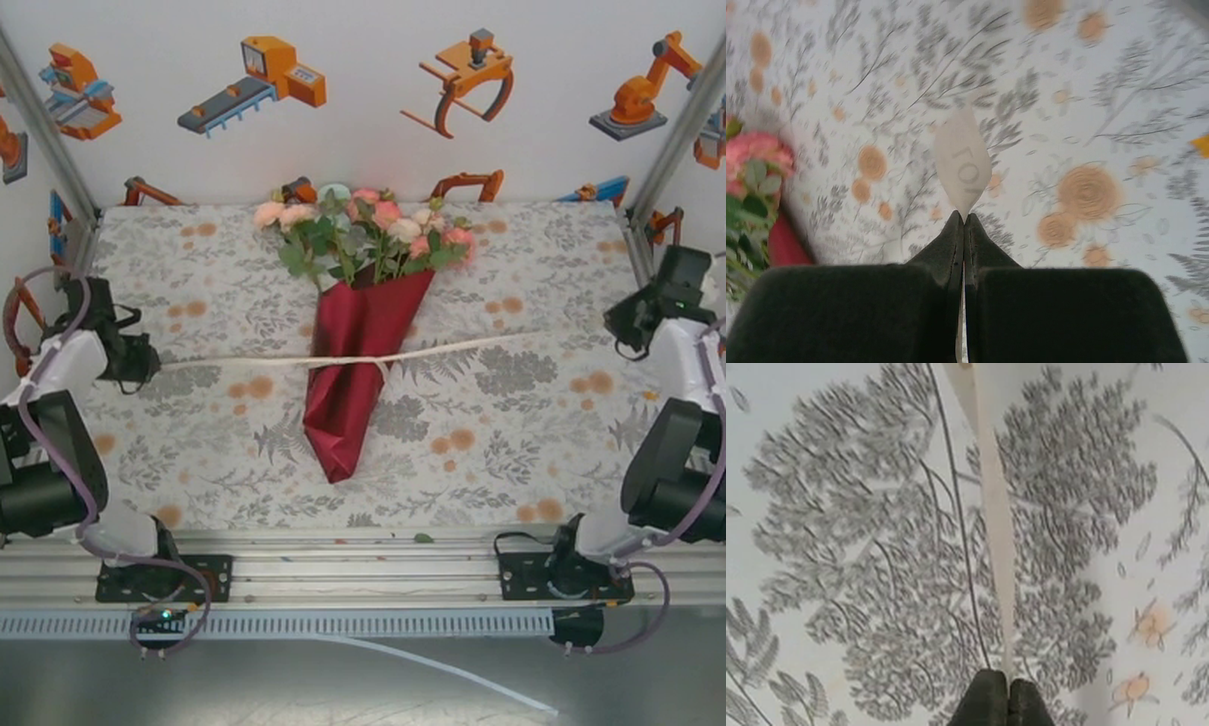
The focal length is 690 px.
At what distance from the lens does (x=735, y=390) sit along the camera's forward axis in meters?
0.144

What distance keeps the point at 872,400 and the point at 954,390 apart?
0.019 m

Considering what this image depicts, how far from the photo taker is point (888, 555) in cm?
17.7

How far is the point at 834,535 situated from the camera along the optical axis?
0.169 meters

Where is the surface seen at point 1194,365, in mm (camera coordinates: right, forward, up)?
(58, 177, 45)

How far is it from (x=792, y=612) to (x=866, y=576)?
21 millimetres

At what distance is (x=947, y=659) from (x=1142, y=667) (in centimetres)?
7.6

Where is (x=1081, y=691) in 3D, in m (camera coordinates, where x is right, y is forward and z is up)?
(0.039, 0.233, -0.051)

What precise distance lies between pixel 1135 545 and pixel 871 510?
8.2 cm

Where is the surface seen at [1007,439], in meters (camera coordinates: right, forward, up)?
(0.010, 0.171, 0.025)

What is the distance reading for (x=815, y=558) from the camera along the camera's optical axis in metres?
0.170

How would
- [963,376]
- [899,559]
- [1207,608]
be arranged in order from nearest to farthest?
[963,376]
[899,559]
[1207,608]

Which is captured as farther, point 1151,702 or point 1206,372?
point 1151,702

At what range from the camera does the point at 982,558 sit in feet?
0.615

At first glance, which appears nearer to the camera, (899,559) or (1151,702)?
(899,559)

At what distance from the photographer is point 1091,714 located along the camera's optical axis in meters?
0.242

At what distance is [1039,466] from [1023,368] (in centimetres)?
2.6

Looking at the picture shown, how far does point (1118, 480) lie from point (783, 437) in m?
0.089

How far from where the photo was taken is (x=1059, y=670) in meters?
0.224

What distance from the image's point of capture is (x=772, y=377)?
0.145 m

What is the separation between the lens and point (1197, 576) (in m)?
0.222

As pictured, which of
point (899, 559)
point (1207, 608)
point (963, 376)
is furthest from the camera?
point (1207, 608)

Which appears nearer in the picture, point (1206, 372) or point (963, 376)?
point (963, 376)
